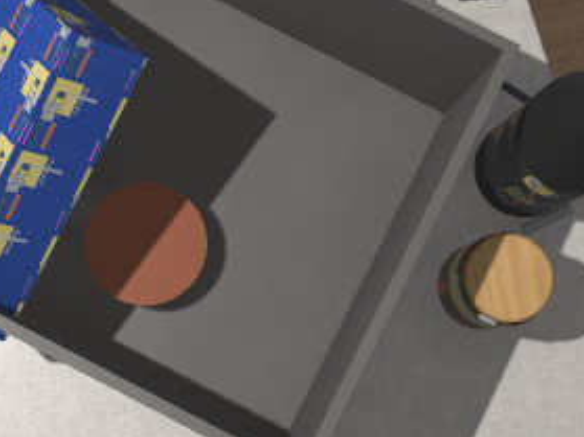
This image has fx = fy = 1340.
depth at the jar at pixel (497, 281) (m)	0.921
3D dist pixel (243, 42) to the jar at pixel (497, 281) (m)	0.280
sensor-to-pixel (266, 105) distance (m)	1.035
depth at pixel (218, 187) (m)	1.026
